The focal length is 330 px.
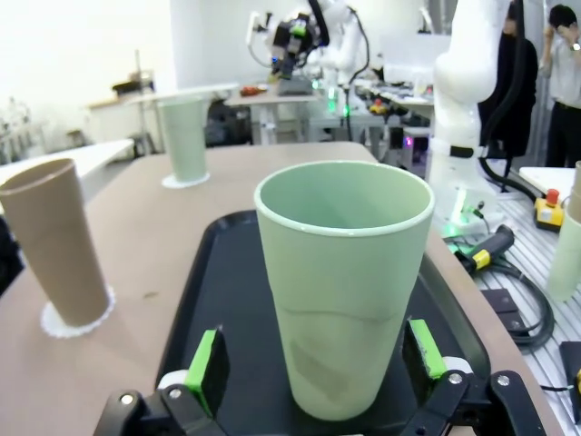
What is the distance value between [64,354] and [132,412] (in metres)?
0.253

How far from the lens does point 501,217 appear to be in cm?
69.9

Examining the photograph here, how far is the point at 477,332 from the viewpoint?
26.0cm

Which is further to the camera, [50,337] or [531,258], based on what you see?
[531,258]

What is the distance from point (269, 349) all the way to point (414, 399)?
0.412 ft

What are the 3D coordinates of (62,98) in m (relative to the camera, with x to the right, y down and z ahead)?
(-3.449, -1.873, 3.893)

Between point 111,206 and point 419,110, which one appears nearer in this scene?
point 111,206

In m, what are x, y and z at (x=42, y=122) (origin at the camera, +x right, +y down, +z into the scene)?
(-3.952, -1.598, 4.022)

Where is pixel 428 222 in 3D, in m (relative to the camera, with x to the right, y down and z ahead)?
(0.058, 0.000, 0.131)

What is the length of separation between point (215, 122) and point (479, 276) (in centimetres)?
279.9

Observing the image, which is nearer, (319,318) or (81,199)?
(319,318)

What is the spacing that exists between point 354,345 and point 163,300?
0.798 ft

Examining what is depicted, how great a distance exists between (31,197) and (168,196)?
1.216 ft

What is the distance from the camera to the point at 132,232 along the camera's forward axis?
0.461 metres

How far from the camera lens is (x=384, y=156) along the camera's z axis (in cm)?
230.9

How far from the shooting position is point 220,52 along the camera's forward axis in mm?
4102

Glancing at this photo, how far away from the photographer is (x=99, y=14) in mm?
3388

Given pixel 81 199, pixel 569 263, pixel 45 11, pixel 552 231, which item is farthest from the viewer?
pixel 45 11

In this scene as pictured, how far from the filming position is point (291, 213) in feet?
0.618

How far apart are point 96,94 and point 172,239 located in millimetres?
4775

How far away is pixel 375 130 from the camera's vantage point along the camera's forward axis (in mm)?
2418

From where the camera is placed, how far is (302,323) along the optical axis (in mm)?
150

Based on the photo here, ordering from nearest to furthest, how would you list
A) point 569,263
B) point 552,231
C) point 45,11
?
point 569,263 < point 552,231 < point 45,11
